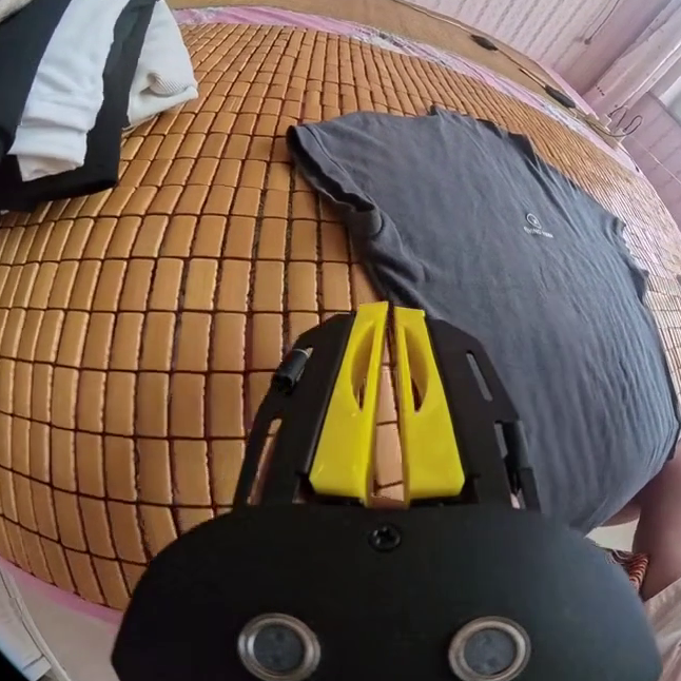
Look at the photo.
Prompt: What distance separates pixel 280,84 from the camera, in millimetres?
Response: Around 334 millimetres.

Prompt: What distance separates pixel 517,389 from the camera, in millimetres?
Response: Around 246 millimetres.

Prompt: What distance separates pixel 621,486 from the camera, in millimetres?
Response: Around 233 millimetres.

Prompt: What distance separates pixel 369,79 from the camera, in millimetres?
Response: Around 397 millimetres.

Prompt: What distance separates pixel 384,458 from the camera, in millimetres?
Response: Around 205 millimetres.

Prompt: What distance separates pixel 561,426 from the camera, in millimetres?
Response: Around 241 millimetres.

